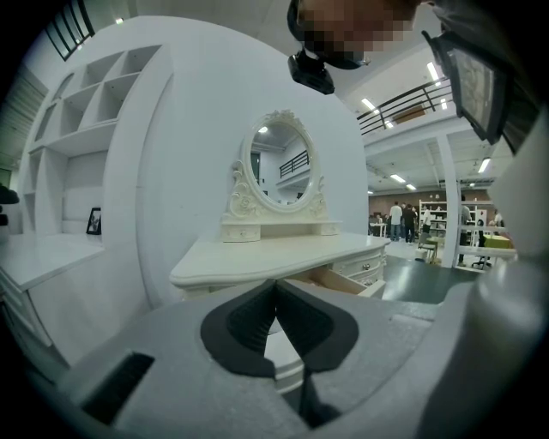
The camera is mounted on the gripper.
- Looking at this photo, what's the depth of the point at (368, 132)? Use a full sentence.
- Seen from the camera, the point at (368, 132) lies at a depth of 2901 mm.
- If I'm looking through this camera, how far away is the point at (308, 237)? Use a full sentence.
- The depth of the point at (308, 237) is 722 mm.
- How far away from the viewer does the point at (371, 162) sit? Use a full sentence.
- The point at (371, 162) lies at roughly 3714 mm from the camera.
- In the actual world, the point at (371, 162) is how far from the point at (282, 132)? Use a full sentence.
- distance from the point at (371, 162) to the point at (282, 132) is roughly 4607 mm
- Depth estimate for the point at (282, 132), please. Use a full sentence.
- The depth at the point at (282, 132) is 789 mm.
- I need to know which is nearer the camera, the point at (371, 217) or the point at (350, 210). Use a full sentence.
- Looking at the point at (371, 217) and the point at (350, 210), the camera sits closer to the point at (350, 210).
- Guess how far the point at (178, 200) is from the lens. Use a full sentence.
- The depth at the point at (178, 200) is 572 mm.
